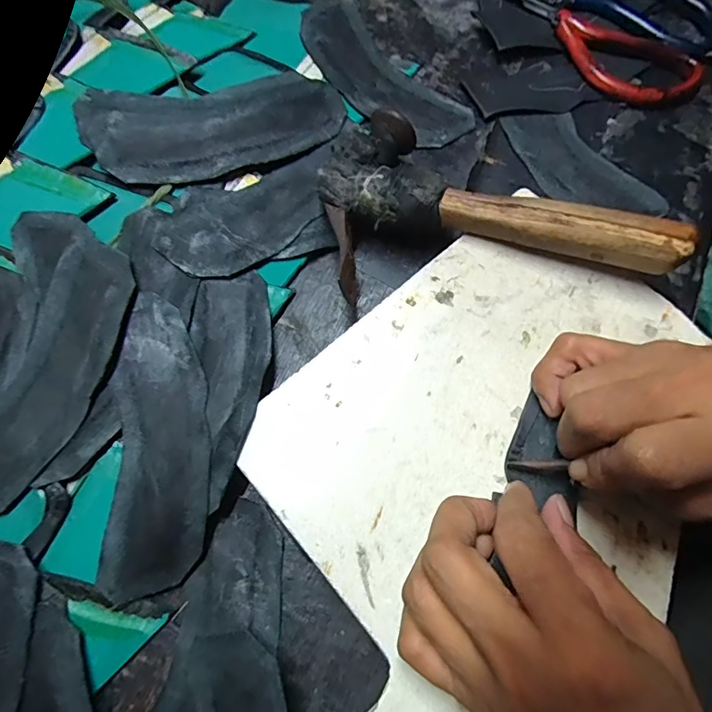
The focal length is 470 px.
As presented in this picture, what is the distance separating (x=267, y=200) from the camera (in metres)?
0.282

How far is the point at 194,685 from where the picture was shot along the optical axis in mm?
209

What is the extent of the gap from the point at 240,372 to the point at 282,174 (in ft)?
0.424

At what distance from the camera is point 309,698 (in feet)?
0.696

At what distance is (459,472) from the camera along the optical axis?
22.0 centimetres

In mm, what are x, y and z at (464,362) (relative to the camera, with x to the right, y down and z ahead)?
(55, 3, 238)

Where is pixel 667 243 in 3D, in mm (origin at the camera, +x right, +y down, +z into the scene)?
(148, -54, 224)

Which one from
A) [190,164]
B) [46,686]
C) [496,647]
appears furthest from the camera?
[190,164]

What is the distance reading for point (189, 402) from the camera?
237mm

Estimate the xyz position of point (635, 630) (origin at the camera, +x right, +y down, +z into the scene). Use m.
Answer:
(0.097, 0.096, 0.164)

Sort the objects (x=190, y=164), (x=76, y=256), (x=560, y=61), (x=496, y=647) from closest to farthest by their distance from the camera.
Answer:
(x=496, y=647) → (x=76, y=256) → (x=190, y=164) → (x=560, y=61)

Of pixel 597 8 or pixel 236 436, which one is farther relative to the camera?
pixel 597 8

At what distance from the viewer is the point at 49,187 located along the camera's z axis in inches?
10.64

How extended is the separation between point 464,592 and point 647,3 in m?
0.413

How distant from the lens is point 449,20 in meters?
0.343

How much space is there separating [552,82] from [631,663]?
0.334 metres

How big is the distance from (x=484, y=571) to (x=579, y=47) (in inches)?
13.45

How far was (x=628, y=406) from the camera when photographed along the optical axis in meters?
0.174

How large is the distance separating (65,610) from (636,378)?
10.53 inches

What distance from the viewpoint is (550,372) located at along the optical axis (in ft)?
0.714

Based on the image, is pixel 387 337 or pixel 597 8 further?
pixel 597 8

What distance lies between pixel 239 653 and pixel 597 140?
0.355 metres

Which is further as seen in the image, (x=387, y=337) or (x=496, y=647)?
(x=387, y=337)
